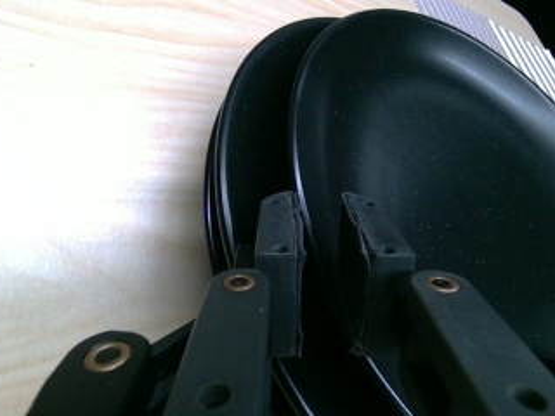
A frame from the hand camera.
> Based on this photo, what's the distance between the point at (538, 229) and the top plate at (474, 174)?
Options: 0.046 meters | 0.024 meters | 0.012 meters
0.046 meters
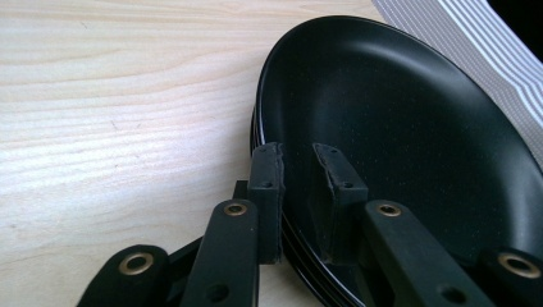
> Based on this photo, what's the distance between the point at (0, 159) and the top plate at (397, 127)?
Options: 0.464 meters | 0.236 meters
0.236 meters
